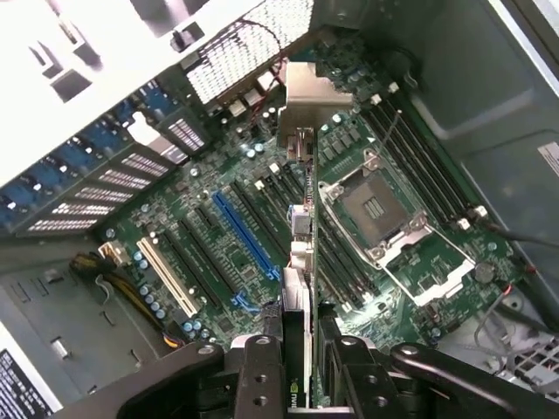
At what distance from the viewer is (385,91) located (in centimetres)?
31.8

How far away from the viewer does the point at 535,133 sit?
23.2cm

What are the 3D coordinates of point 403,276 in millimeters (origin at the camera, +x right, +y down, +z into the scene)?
(122, 61, 334)

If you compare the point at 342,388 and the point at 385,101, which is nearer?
the point at 342,388

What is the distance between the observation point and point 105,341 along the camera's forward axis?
25.4 centimetres

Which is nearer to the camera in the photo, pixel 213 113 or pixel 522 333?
pixel 213 113

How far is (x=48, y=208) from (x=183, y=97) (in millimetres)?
121

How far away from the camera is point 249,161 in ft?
1.095

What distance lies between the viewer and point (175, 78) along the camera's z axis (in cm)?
22.7

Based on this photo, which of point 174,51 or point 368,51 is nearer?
point 174,51

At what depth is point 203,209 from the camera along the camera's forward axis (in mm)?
332

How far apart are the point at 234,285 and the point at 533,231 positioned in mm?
272

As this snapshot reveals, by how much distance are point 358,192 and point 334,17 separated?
0.153 meters

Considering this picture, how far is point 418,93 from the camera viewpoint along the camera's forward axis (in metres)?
0.326

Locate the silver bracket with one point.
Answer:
(307, 92)

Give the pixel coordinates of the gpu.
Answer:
(300, 263)

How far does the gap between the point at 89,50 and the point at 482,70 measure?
0.347 meters

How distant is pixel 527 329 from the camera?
1.153 feet

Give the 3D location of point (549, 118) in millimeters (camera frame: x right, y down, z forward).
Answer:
(171, -60, 214)
